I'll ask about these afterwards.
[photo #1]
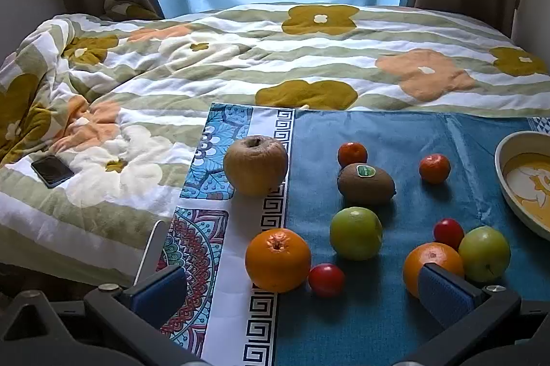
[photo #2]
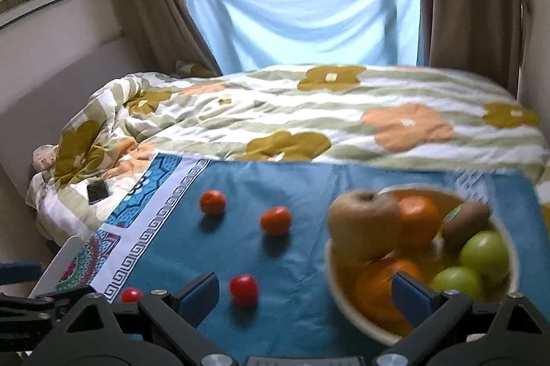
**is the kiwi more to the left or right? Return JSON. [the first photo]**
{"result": "right"}

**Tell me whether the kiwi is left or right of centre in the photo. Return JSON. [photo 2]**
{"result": "right"}

